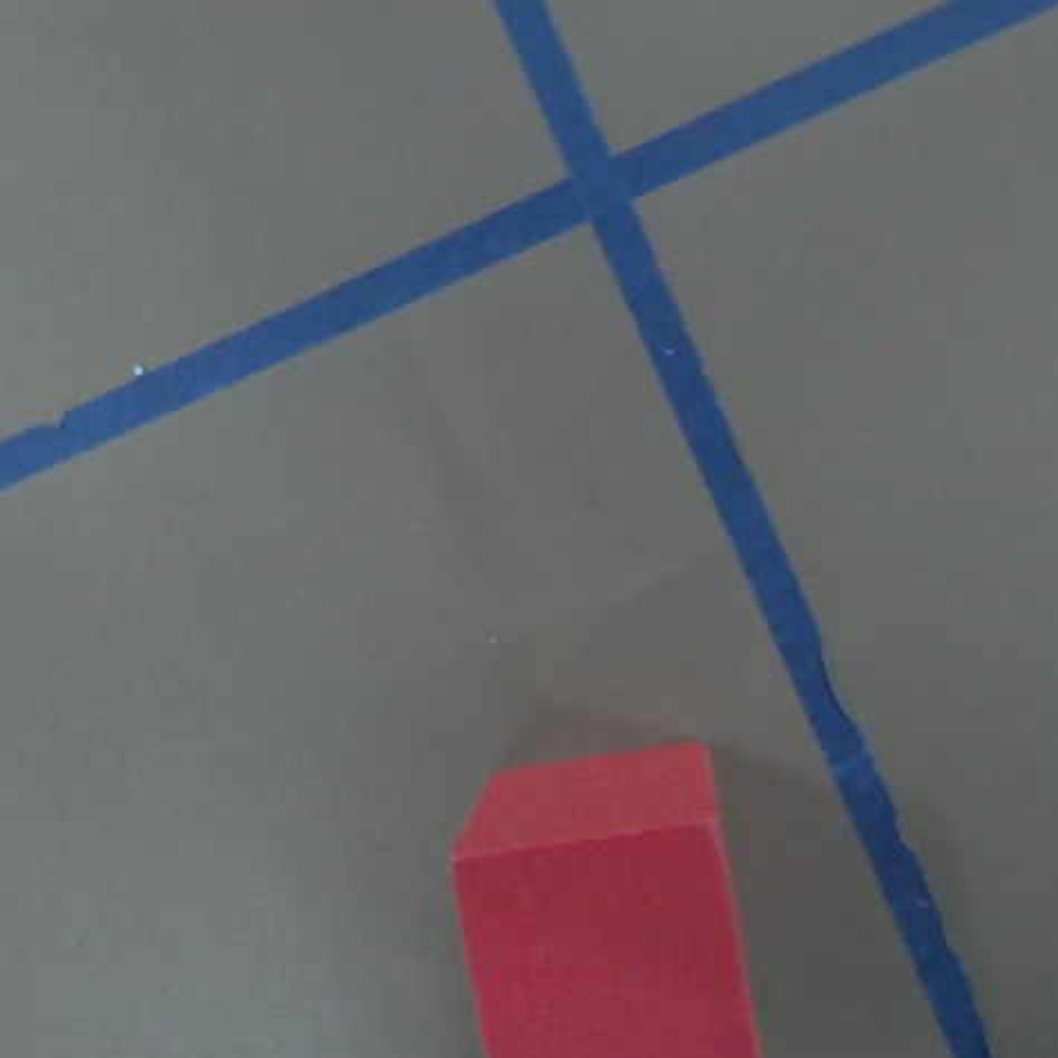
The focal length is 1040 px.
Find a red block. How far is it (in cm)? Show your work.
Position in the image: (590, 860)
Edges: (467, 948), (734, 903)
Apparent span = sqrt((734 - 467)^2 + (948 - 903)^2) = 271 px
Physical span ≈ 4.8 cm
Depth = focal length * physical span / apparent span = 1040 * 4.8 / 271 = 18.4 cm
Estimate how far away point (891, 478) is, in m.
0.225
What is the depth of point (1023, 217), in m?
0.219
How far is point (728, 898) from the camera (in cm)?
17.9
